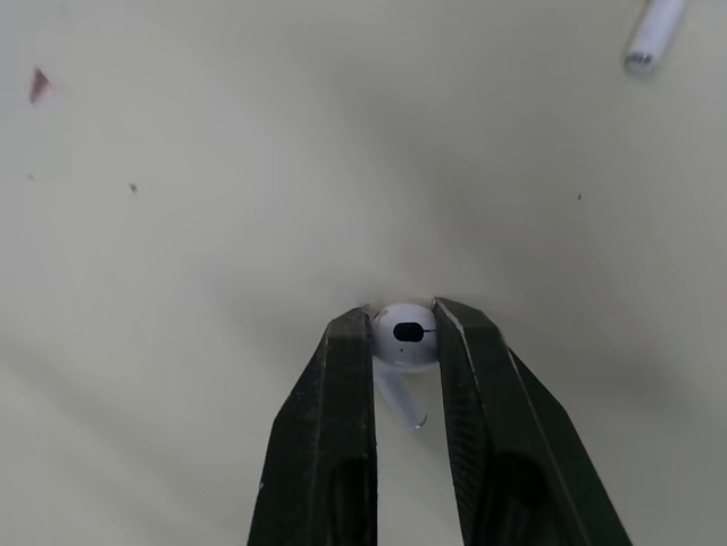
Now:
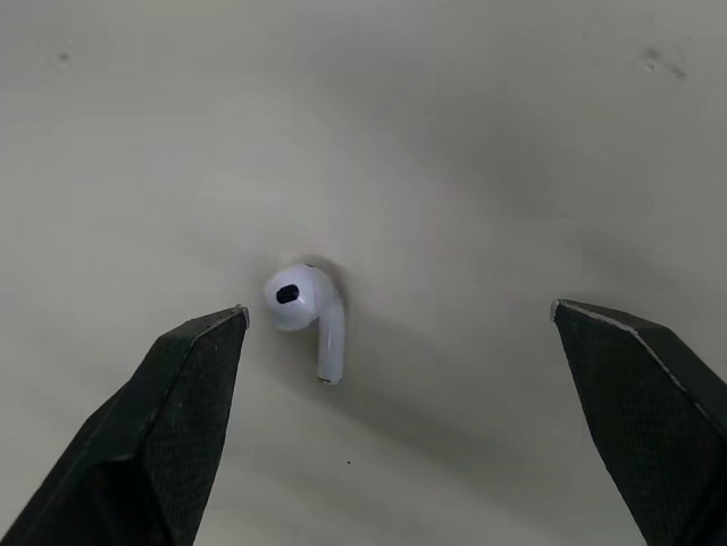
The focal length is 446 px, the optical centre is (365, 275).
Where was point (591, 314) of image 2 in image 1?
on the gripper
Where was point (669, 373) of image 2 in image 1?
on the gripper
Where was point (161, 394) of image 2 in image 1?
on the gripper
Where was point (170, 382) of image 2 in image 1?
on the gripper
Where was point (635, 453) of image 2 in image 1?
on the gripper
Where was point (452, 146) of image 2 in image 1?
out of view
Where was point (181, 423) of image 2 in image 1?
on the gripper
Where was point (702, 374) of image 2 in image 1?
on the gripper
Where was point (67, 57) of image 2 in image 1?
out of view
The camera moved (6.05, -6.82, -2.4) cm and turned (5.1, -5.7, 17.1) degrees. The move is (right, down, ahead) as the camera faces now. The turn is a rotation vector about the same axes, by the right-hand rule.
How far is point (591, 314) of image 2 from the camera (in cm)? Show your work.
In image 1: it moves with the camera, so can't triangulate
Depth by eye ~ 8.7 cm
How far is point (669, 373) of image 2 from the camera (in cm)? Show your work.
In image 1: it moves with the camera, so can't triangulate
Depth by eye ~ 6.5 cm
